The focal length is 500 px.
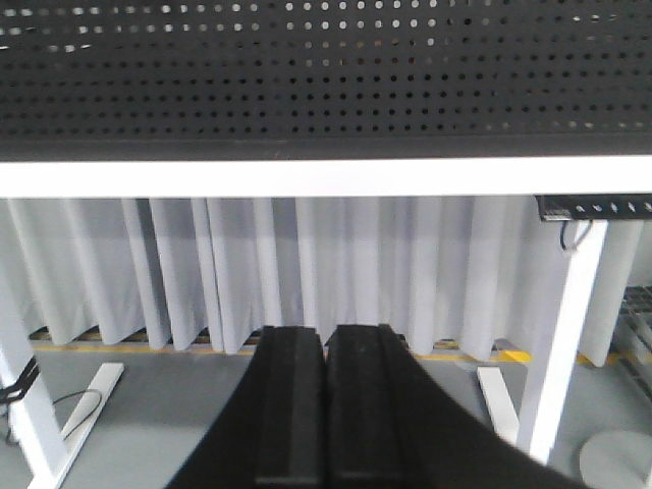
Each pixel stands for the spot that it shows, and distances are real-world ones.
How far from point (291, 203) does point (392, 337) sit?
1218mm

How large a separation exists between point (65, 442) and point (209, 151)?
1.06m

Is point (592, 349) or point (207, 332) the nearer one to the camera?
point (592, 349)

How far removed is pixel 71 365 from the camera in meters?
1.50

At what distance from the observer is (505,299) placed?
1.44 metres

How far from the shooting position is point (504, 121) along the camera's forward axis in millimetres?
492

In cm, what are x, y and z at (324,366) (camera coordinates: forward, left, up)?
(10.1, 0.0, -2.7)

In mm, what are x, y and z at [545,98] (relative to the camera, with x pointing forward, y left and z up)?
(481, -210, 125)

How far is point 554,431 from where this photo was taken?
39.30 inches

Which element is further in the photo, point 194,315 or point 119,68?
point 194,315

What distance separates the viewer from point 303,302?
55.54 inches

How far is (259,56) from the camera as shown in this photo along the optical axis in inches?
18.43

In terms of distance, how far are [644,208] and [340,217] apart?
88.5 cm

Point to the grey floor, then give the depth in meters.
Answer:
[153, 406], 1.344 meters

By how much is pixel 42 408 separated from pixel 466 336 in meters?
1.08

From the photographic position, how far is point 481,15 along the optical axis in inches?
17.62

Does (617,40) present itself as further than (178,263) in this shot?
No

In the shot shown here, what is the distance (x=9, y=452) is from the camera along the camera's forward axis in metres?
1.22
